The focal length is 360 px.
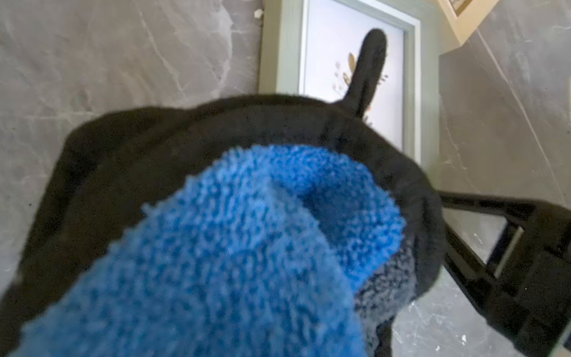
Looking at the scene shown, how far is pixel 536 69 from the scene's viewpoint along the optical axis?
40.7cm

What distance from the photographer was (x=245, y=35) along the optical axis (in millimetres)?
210

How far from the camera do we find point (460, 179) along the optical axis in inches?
12.68

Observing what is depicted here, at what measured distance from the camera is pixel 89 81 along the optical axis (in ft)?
0.53

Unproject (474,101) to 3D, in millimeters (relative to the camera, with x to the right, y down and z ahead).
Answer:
(163, -65, 339)

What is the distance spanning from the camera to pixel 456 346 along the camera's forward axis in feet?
1.01

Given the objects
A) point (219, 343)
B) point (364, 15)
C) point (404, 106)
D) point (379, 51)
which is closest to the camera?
point (219, 343)

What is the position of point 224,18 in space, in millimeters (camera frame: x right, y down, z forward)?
(-37, -89, 202)

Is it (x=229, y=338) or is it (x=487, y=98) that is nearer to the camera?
(x=229, y=338)

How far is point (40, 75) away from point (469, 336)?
345mm

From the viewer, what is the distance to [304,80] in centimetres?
22.2

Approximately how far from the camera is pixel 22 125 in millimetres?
144

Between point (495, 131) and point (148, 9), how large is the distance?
0.32 metres

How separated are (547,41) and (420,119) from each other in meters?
0.25

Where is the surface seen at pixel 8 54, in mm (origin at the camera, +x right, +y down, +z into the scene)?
(-125, -52, 141)

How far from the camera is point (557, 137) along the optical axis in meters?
0.42

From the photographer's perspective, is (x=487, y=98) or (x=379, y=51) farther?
(x=487, y=98)

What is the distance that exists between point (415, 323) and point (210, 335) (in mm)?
262

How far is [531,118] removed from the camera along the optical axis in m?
0.39

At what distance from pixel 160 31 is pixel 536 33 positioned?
410mm

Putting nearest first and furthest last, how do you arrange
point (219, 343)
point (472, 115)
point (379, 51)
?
point (219, 343), point (379, 51), point (472, 115)

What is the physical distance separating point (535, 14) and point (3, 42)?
49.0 cm
